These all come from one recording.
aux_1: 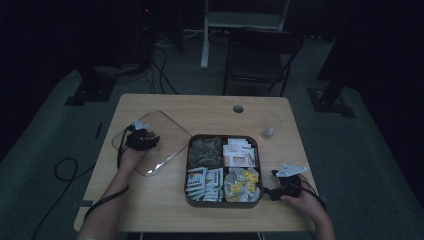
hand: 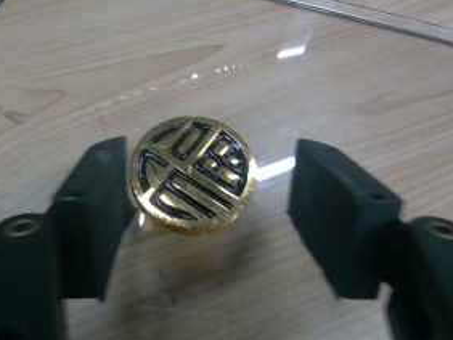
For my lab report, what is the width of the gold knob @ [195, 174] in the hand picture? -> Roughly 3 centimeters
